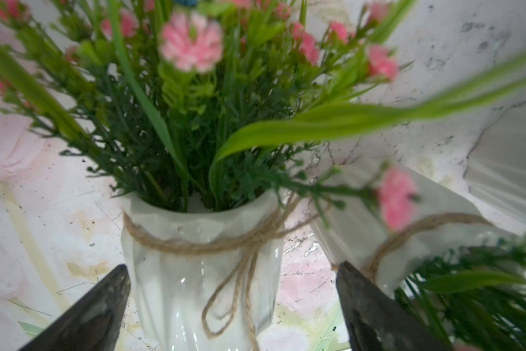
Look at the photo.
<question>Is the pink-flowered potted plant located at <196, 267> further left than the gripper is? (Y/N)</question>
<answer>Y</answer>
